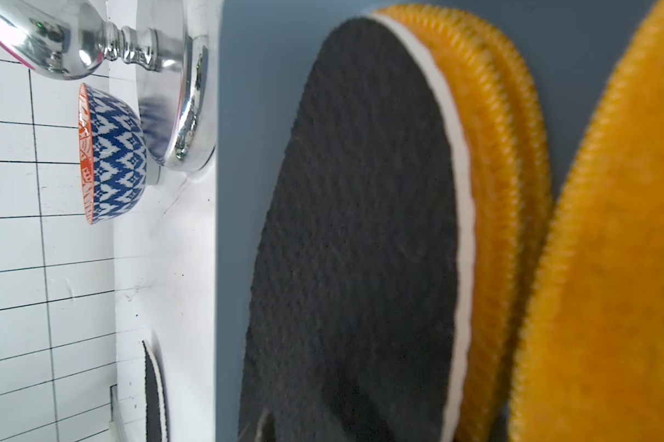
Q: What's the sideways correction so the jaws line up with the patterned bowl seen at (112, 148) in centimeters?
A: 19.5 centimetres to the left.
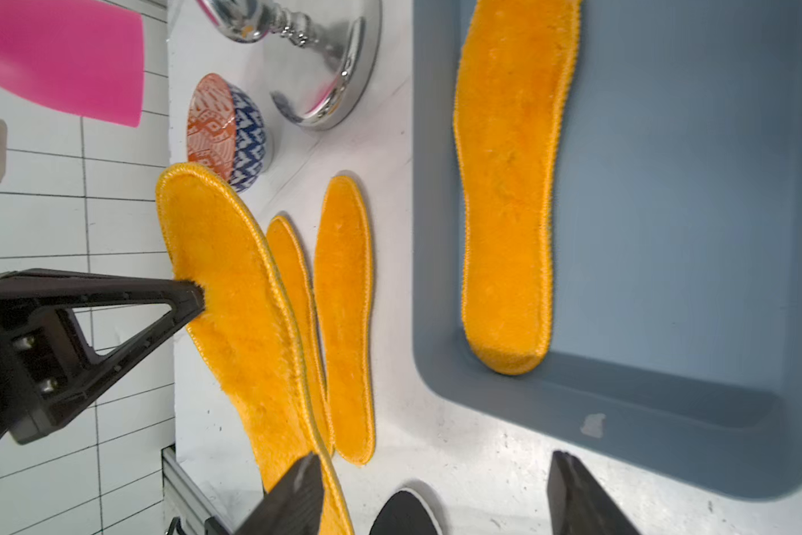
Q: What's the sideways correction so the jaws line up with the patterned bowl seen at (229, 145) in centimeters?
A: 19.9 centimetres to the left.
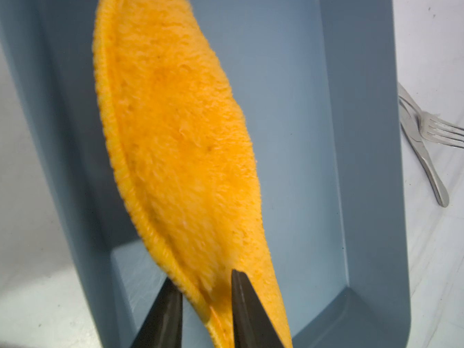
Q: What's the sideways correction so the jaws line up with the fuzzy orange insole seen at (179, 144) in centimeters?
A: 0.8 centimetres to the left.
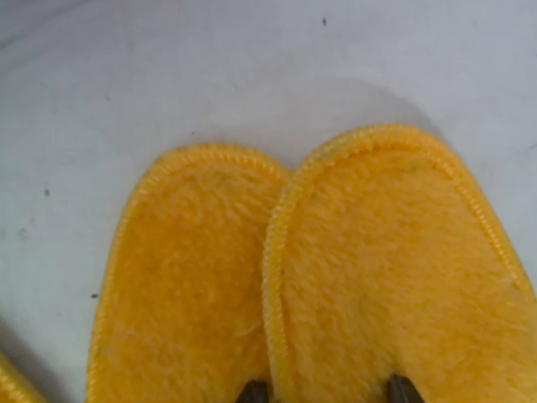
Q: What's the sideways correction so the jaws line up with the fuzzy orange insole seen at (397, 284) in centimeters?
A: 2.2 centimetres to the right.
